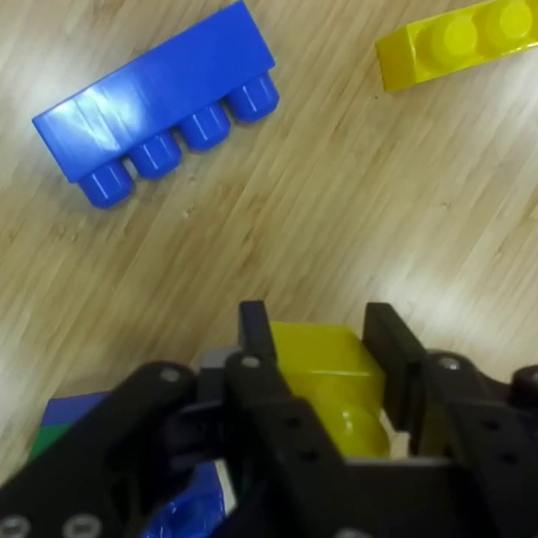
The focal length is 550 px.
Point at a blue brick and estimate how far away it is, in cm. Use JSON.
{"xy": [204, 69], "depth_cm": 28.5}
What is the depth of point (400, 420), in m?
0.141
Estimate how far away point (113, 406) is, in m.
0.108
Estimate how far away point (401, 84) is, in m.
0.316
